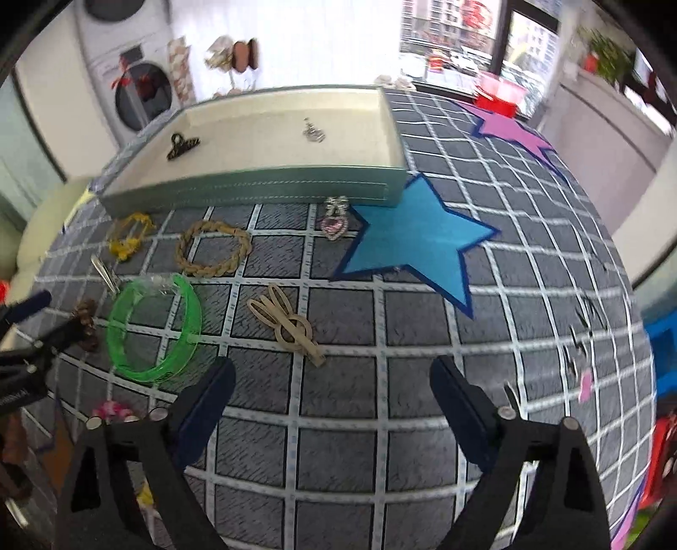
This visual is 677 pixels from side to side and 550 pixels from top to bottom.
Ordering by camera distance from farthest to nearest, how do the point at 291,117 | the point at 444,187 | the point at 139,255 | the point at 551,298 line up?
1. the point at 291,117
2. the point at 444,187
3. the point at 139,255
4. the point at 551,298

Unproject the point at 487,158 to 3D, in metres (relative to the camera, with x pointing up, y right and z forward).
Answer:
(0.145, 0.174, 0.225)

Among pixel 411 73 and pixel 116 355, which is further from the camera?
pixel 411 73

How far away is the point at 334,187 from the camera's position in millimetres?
172

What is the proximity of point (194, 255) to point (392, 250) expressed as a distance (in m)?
0.139

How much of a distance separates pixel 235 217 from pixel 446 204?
6.57 inches

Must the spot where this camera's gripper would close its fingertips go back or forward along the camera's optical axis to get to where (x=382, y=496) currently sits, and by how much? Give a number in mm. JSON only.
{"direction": "back", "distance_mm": 35}

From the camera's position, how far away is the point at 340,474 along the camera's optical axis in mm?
101

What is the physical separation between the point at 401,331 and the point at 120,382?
180 mm

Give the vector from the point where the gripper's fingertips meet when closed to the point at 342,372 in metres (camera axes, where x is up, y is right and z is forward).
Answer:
(-0.006, 0.004, -0.002)

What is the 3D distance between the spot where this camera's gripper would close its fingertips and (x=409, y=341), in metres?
0.042

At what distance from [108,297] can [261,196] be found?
0.153 meters

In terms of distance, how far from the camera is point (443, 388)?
87mm

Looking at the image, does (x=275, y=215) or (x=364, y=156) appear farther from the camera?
(x=364, y=156)

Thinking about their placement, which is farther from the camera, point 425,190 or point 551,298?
point 425,190

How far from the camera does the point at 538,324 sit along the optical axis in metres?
0.133

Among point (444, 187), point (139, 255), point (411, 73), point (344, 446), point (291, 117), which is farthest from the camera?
point (411, 73)

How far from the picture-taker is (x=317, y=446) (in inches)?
4.28

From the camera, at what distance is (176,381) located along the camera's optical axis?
12.4cm

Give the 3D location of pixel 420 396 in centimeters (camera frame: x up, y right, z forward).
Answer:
(-5.5, 4.5, 11.9)

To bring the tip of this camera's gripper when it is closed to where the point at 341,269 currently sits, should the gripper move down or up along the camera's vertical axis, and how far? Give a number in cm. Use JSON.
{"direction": "up", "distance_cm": 4.8}

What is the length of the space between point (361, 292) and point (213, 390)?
0.319ft

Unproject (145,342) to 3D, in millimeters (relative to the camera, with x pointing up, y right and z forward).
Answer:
(-35, -121, 135)

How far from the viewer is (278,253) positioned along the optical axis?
165mm

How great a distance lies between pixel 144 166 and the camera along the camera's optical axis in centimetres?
23.0

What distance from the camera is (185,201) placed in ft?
0.606

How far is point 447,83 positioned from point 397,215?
2.009m
